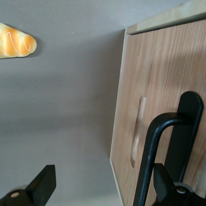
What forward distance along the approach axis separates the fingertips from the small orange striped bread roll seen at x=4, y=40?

152 mm

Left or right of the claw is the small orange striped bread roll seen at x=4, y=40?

left

